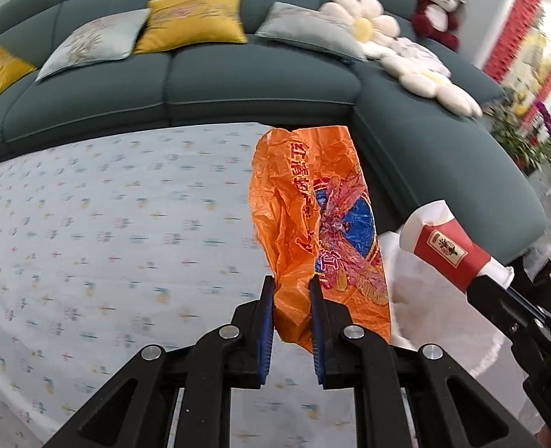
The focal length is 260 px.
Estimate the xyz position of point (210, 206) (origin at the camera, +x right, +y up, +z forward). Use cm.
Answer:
(-8.6, 2.3, 33.3)

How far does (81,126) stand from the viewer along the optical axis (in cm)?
62.0

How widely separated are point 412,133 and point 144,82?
84.6cm

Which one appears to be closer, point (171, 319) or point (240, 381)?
point (240, 381)

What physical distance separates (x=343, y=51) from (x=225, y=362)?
1055 millimetres

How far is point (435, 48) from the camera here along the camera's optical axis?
3.719ft

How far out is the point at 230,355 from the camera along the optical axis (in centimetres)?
7.1

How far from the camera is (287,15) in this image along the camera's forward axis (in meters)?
0.800

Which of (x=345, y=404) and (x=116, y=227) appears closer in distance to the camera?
(x=345, y=404)

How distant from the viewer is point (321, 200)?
0.145 metres

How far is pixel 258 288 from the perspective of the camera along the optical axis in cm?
28.0

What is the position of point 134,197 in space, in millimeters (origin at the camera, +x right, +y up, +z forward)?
(-196, 35, 321)

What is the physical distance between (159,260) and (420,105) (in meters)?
0.926

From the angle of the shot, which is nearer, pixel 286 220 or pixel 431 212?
pixel 286 220

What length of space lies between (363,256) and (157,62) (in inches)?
36.09

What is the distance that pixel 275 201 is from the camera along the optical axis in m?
0.127

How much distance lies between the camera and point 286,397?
0.703 ft

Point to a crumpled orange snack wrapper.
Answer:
[320, 228]

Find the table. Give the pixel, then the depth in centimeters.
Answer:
(81,262), 25.3 centimeters
